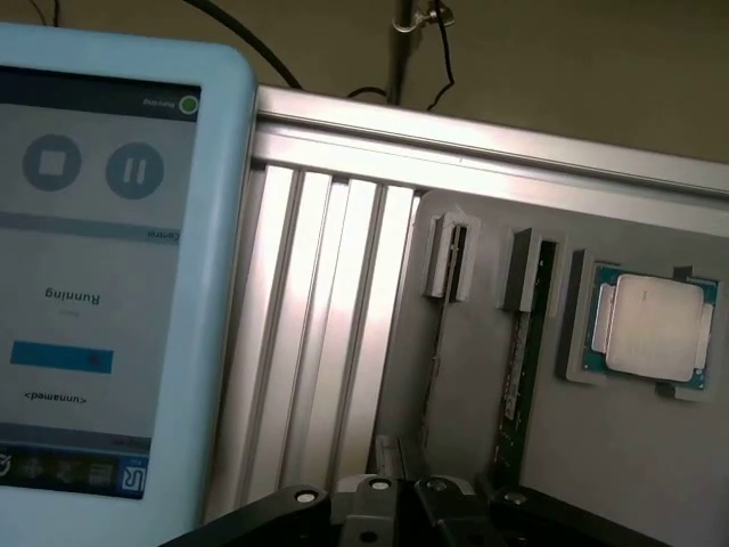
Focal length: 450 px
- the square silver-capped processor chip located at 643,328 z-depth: 18.9 cm
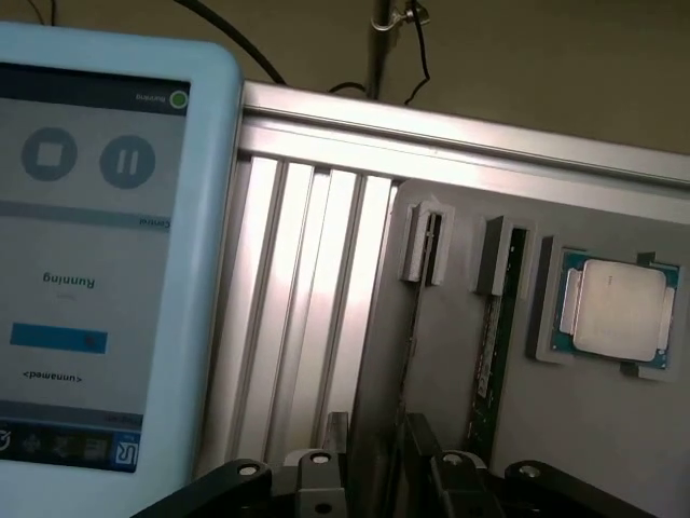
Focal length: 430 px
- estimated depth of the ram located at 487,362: 19.6 cm
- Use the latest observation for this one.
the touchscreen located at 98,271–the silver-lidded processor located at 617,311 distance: 22.7 cm
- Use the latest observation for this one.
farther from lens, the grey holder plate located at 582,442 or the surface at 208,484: The grey holder plate located at 582,442
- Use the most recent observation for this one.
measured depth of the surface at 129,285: 17.6 cm
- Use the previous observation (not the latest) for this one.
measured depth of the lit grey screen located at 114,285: 17.7 cm
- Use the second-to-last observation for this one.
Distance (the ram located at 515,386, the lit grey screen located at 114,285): 17.1 cm
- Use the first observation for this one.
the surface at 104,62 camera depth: 17.9 cm
